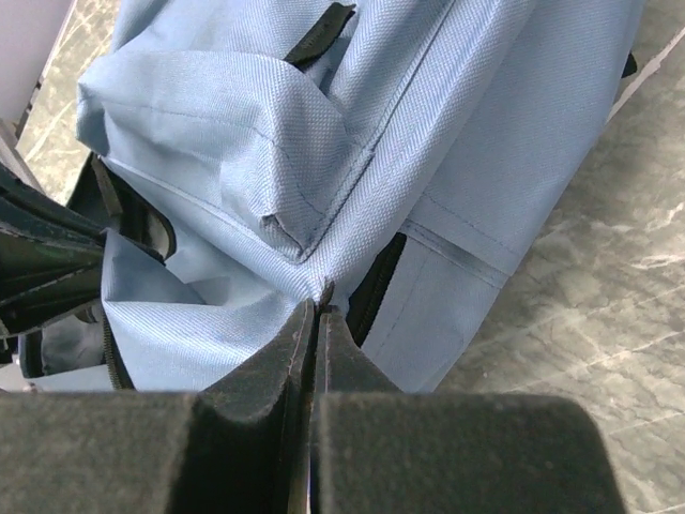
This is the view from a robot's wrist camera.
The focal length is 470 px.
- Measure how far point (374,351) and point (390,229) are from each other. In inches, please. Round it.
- approx 2 in
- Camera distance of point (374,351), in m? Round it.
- The camera is 0.18 m from point (374,351).
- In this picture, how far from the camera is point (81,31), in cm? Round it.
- Maybe 48 cm.
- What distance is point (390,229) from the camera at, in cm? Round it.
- I'd estimate 15 cm.
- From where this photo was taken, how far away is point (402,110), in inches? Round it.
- Somewhere near 6 in.
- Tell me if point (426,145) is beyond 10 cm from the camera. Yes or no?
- Yes
